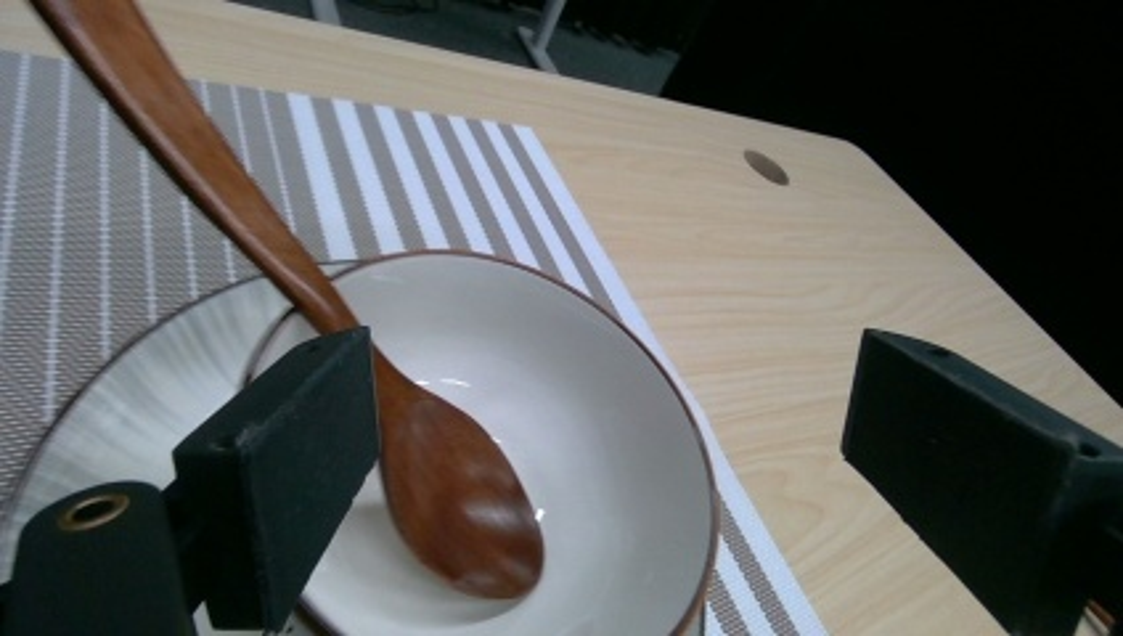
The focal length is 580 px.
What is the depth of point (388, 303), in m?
0.158
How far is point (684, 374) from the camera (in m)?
0.294
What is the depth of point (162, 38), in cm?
29.2
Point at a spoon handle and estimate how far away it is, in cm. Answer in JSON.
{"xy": [104, 30], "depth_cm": 10.7}
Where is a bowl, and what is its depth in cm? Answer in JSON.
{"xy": [486, 329], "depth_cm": 17.9}
